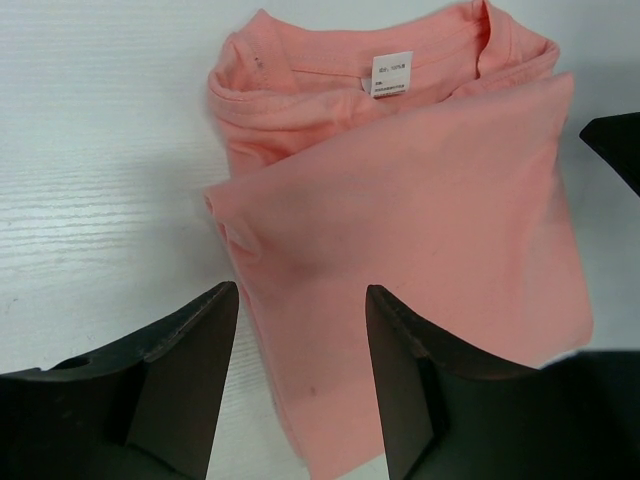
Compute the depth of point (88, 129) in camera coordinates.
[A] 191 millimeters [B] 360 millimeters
[A]
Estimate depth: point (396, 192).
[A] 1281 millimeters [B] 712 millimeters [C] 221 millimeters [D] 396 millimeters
[C]
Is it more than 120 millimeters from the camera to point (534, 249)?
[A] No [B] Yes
[B]
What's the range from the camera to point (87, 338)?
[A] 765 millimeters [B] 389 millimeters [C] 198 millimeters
[C]
